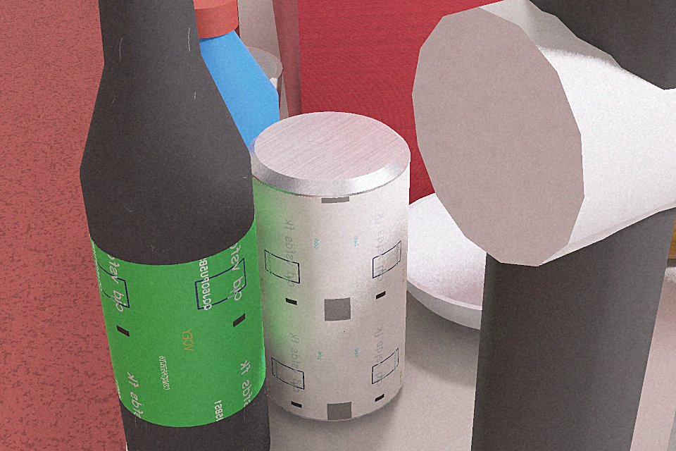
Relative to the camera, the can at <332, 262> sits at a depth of thirty-nine centimetres.
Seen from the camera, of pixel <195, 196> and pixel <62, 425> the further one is pixel <62, 425>.
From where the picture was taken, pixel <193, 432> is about thirty-nine centimetres away.
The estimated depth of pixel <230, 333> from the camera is thirty-seven centimetres.
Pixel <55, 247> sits one hundred seventy centimetres from the camera.
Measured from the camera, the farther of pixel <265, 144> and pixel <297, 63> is pixel <297, 63>.
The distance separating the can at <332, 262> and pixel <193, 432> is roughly eight centimetres.
